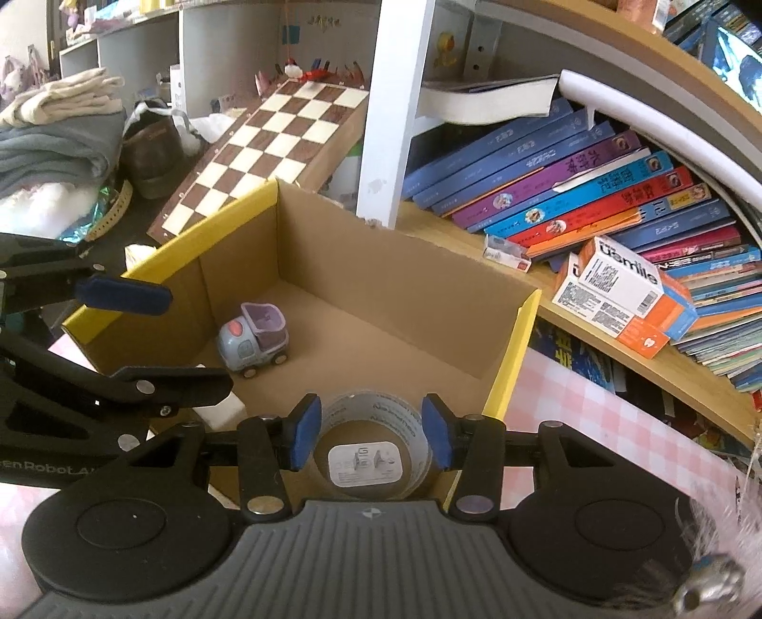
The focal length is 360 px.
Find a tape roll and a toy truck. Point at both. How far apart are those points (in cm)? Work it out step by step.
Tape roll: at (365, 423), depth ≈ 26.9 cm
Toy truck: at (255, 339), depth ≈ 27.1 cm
Offset in the image plane ≈ 10.9 cm
Depth offset = 27.1 - 26.9 = 0.2 cm
Straight-line distance = √(offset in the image plane² + depth offset²) = √(10.9² + 0.2²) = 10.9 cm
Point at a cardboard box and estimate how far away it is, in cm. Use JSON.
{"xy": [509, 371], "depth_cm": 18.1}
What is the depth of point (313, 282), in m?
0.346
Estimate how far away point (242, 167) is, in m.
0.344
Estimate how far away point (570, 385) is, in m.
0.323
